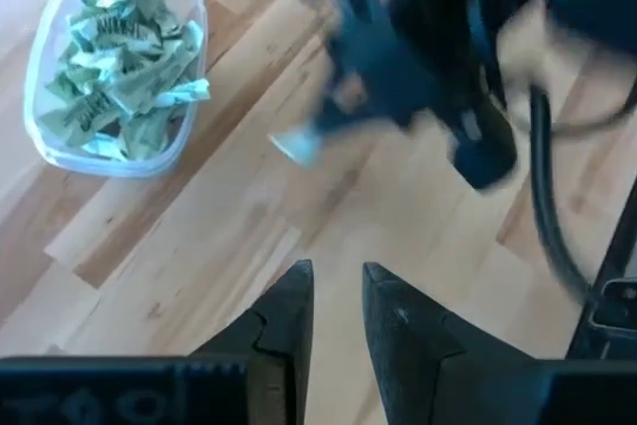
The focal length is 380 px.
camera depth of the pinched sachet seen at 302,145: 295 millimetres
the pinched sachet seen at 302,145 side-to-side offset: left: 14 millimetres
